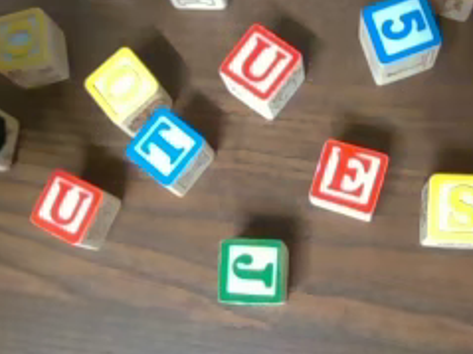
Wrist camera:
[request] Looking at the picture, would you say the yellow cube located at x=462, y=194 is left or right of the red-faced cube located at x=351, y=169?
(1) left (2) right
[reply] 2
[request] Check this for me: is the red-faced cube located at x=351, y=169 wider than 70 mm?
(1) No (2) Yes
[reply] 1
